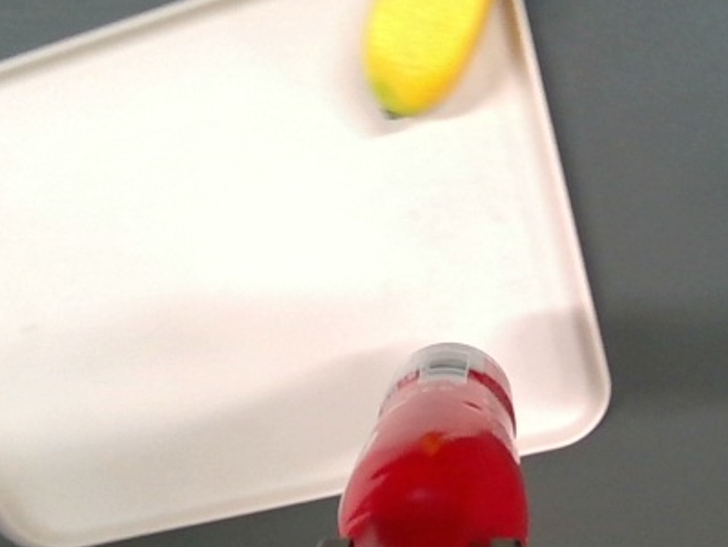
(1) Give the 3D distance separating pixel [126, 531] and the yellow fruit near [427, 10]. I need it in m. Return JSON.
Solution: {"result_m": 0.358}
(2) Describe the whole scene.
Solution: A pale, rounded-corner tray lies on a dark grey surface. A yellow, fruit-like object rests on it near the top, and a red bottle-shaped object with a whitish end extends in from the bottom edge of the photo.
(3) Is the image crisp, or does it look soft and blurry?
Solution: It looks somewhat soft and blurry, with bright, washed-out areas.
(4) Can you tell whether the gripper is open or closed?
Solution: It can't be told for certain, because only tiny dark bits that may be the gripper show at the bottom edge.
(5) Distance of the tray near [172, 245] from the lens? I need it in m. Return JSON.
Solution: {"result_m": 0.399}
